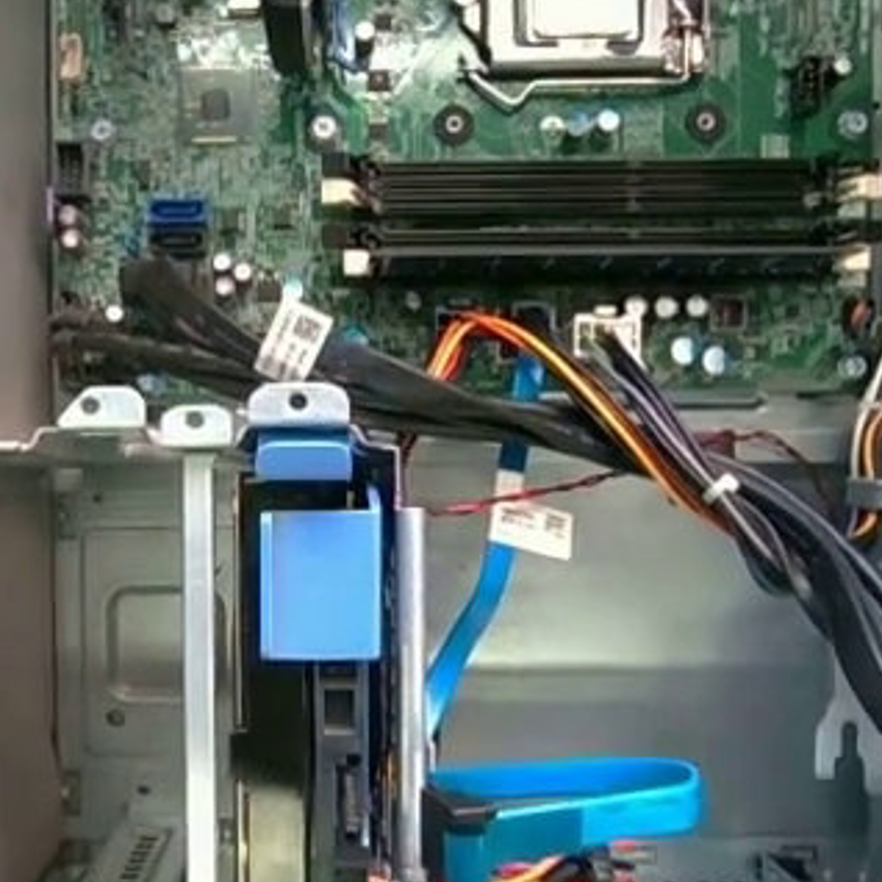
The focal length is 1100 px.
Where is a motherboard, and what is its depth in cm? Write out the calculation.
Position in the image: (386, 84)
Edge pixels: (56, 122), (875, 122)
Apparent size = 875 - 56 = 819 px
True size ≈ 24.2 cm
Distance = focal length × true size / apparent size = 1100 × 24.2 / 819 = 32.5 cm
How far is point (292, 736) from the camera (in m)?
0.197
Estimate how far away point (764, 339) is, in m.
0.326
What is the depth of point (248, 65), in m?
0.326
